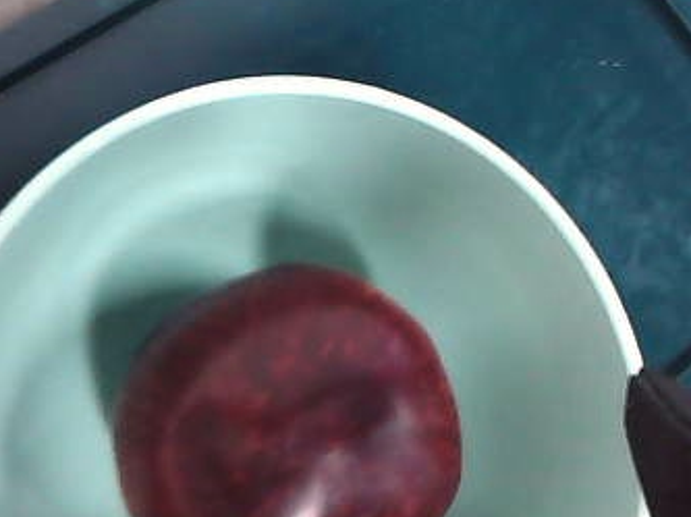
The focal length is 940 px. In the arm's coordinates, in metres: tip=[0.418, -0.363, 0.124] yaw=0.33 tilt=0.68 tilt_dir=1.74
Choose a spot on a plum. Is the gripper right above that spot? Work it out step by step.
Plum: at (289, 449)
Spot straight below the gripper: (291, 416)
Gap right in the picture ≈ -0.001 m
Gap up in the picture ≈ -0.005 m
Picture right, in the arm's axes = (cos(yaw), sin(yaw)) = (cos(0.33), sin(0.33)) = (0.946, 0.324)
Picture up, in the arm's axes = (-sin(yaw), cos(yaw)) = (-0.324, 0.946)
Move = gap right × picture right + gap up × picture up = -0.001 × (0.946, 0.324) + (-0.005) × (-0.324, 0.946) = (0.001, -0.005) m
Target = tip + move = (0.418, -0.363) + (0.001, -0.005) = (0.419, -0.368) m
Length of the move = √(0.001² + (-0.005)²) = 0.005 m
Lined up (within 0.02 m)? 0.005 < 0.02, so yes
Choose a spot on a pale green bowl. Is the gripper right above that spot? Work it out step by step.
Pale green bowl: at (503, 277)
Spot straight below the gripper: (291, 416)
Gap right in the picture ≈ 0.042 m
Gap up in the picture ≈ 0.027 m
Picture right, in the arm's axes = (cos(yaw), sin(yaw)) = (cos(0.33), sin(0.33)) = (0.946, 0.324)
Picture up, in the arm's axes = (-sin(yaw), cos(yaw)) = (-0.324, 0.946)
Move = gap right × picture right + gap up × picture up = 0.042 × (0.946, 0.324) + 0.027 × (-0.324, 0.946) = (0.031, 0.039) m
Target = tip + move = (0.418, -0.363) + (0.031, 0.039) = (0.449, -0.324) m
Length of the move = √(0.031² + 0.039²) = 0.050 m
Lined up (within 0.02 m)? 0.050 ≥ 0.02, so no
